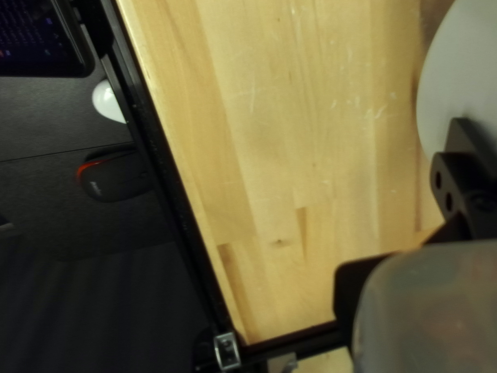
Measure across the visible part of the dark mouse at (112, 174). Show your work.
Real span: about 7.0 cm
Edges: (105, 147), (120, 200)
Span in pixels = sqrt((120 - 105)^2 + (200 - 147)^2) = 55 px
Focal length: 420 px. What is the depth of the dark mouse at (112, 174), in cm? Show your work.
Distance = focal length * real span / span in pixels = 420 * 7.0 / 55 = 53.5 cm
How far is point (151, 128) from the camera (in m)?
0.284
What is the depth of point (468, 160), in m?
0.136
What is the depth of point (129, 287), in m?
1.030
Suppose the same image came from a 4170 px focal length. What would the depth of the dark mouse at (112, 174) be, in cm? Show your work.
Distance = focal length * real span / span in pixels = 4170 * 7.0 / 55 = 530.7 cm
